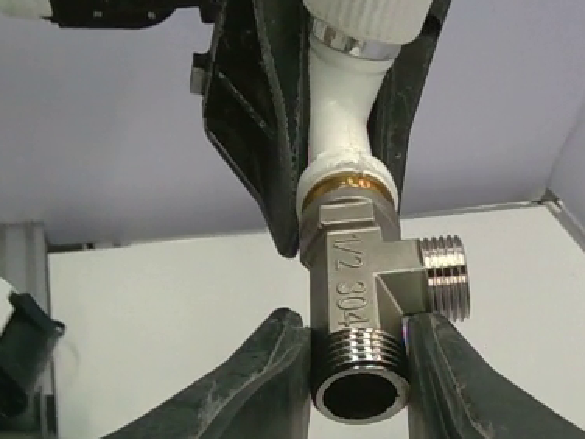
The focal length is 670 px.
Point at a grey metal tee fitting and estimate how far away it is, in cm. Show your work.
Pixel: (383, 277)
Edge pixels: (311, 308), (469, 295)
Size in the image = sqrt((469 - 311)^2 + (308 - 295)^2) = 159 px
Real size: about 3.7 cm
Distance from the camera = focal length * real size / size in the image = 670 * 3.7 / 159 = 15.6 cm
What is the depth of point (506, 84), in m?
0.908
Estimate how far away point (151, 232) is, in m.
0.860
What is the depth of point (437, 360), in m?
0.107
